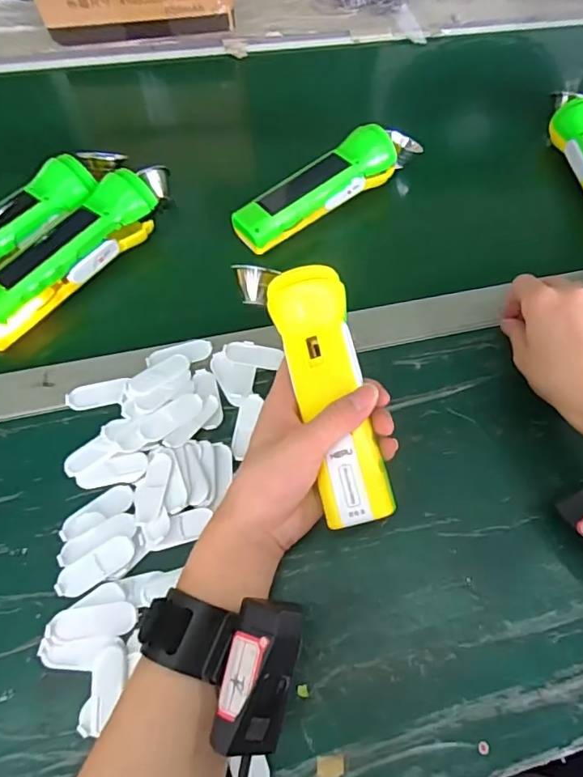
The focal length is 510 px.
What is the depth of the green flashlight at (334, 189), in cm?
48.0
